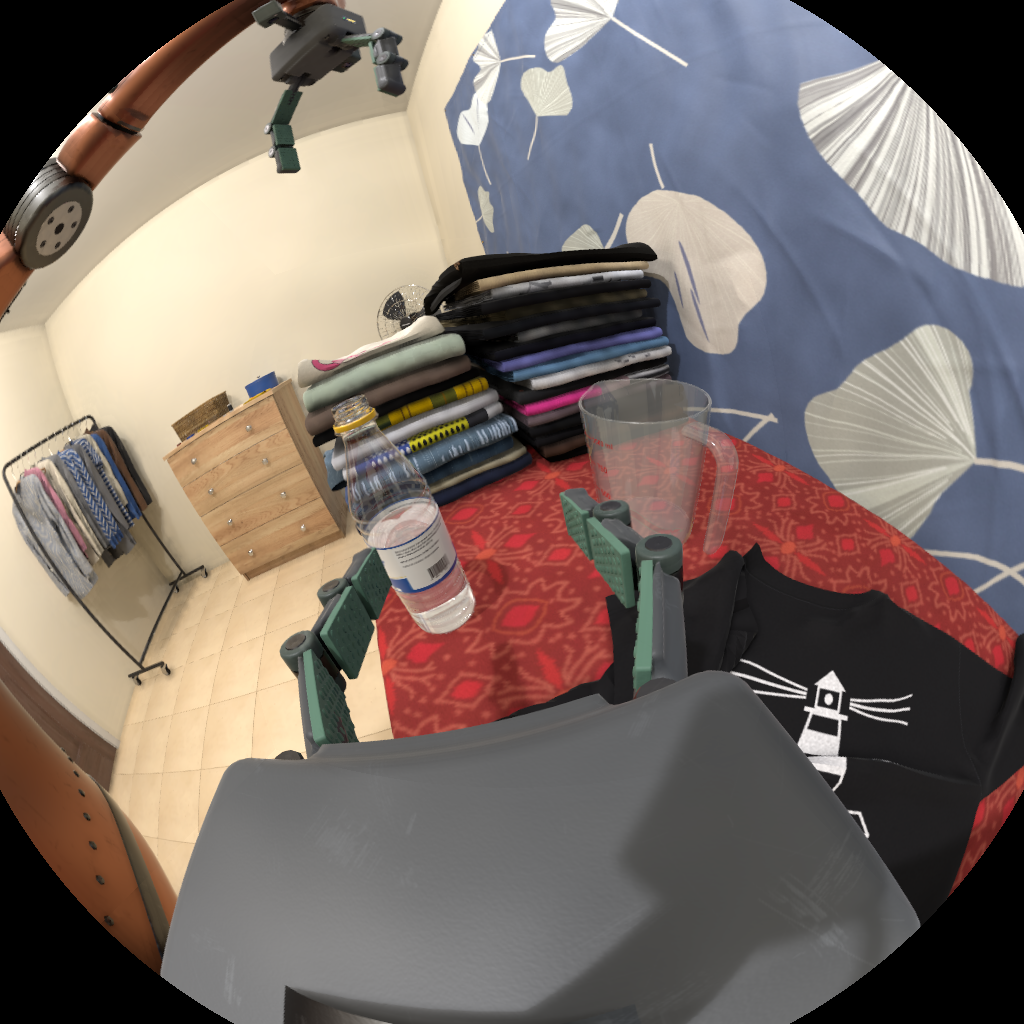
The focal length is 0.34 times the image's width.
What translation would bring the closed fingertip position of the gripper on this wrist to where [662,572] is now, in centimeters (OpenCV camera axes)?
(6.5, -0.1, -6.9)

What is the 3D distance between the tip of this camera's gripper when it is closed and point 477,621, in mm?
165

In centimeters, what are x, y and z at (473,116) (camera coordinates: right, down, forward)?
(-13.3, -137.1, 64.7)

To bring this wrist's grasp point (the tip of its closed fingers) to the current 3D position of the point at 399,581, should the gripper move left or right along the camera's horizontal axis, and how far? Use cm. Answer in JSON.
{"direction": "left", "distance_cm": 6.9}

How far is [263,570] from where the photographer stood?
1803 mm

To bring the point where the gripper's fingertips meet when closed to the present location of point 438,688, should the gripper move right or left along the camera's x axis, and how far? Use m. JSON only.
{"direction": "left", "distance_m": 0.041}

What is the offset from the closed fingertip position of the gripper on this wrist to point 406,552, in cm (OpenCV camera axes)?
(-5.7, 1.0, 7.7)

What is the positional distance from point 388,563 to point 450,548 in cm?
5.3

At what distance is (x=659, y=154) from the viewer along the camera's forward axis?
0.33 meters

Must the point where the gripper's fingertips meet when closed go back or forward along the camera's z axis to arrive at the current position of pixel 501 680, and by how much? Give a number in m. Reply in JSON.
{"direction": "forward", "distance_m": 0.089}

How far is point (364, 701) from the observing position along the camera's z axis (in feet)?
3.38

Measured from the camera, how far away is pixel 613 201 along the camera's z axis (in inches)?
19.30

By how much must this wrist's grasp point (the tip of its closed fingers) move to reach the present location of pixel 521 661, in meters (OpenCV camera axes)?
(0.027, 0.102, 0.100)

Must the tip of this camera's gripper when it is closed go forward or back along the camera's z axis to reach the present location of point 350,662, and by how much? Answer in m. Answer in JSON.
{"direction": "back", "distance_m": 0.053}

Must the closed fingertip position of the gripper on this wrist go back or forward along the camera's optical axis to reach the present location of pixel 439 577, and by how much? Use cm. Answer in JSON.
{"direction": "forward", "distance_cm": 10.2}

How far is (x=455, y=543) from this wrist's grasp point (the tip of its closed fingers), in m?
0.25

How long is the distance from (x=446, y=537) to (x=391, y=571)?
5.1 centimetres

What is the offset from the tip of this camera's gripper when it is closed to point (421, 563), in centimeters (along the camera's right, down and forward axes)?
(-4.8, 1.9, 8.7)

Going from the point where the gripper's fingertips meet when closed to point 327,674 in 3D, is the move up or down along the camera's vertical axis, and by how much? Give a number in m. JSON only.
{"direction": "down", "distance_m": 0.036}

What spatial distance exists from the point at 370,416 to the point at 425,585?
13.4 cm
